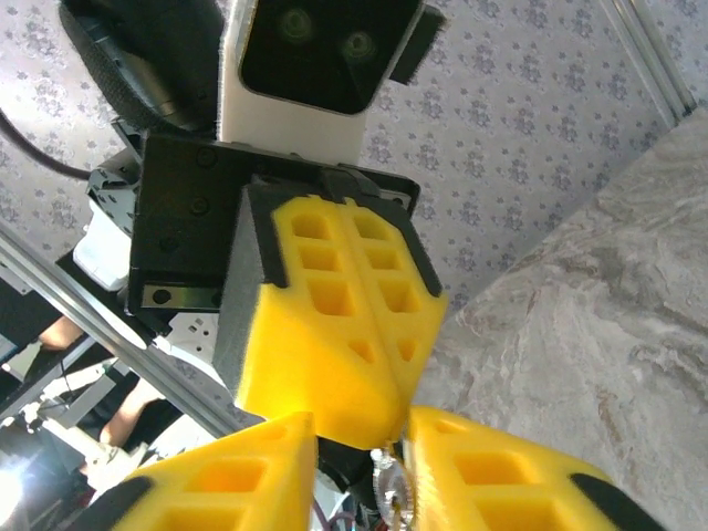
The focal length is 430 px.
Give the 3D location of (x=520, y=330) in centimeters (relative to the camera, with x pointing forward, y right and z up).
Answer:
(60.2, 22.9, -9.1)

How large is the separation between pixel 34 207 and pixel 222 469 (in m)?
0.788

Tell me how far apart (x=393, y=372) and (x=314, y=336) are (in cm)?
1.9

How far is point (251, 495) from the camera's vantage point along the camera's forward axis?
0.060m

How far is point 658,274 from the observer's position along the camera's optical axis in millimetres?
507

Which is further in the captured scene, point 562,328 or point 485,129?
point 485,129

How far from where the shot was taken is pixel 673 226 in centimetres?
54.9

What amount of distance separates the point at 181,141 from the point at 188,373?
2.269 feet

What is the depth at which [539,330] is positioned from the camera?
22.65 inches

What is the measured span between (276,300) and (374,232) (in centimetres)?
4.4

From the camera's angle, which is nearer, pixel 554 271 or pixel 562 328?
pixel 562 328

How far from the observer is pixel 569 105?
29.71 inches

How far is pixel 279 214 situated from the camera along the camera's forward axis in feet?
0.378

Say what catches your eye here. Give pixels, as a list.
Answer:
- key [389,487]

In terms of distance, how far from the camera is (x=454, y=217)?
776 mm

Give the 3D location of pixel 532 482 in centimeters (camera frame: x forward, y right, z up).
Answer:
(6.2, 2.6, -3.2)

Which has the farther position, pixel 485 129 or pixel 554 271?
pixel 485 129

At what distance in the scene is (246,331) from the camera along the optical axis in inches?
3.90
